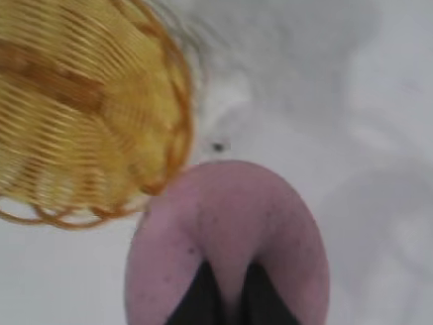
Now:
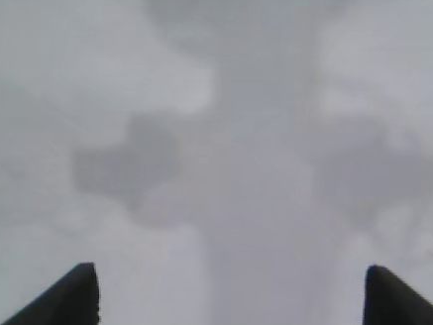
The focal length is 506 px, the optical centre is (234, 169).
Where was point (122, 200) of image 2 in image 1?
out of view
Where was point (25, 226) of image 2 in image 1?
[388, 132]
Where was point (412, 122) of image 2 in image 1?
out of view
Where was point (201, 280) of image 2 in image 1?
out of view
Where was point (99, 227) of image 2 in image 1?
out of view
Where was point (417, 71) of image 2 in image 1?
out of view
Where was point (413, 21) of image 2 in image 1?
out of view
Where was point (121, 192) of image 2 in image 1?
out of view
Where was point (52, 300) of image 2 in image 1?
on the gripper
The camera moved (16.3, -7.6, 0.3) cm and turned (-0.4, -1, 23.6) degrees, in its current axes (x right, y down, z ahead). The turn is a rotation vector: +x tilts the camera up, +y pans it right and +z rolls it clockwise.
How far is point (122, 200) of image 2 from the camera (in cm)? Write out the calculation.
Same point in image 1: out of view, so can't triangulate
Estimated depth ≈ 23.6 cm
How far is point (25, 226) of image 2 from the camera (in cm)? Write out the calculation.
Same point in image 1: (388, 132)
Lens distortion: small
With the camera's turn undone = (388, 132) rotated by (0.4, 1, -23.6) degrees = (369, 68)
Shift in x = 369 - 25 = 344 px
Pixels from centre = 369 - 234 = 135 px
Depth = (focal length × move right - pixels from centre × move ahead) / shift = (506 × 16.3 - 135 × 0.3) / 344 = (8247.8 - 40.5) / 344 = 8207.3 / 344 = 23.9 cm
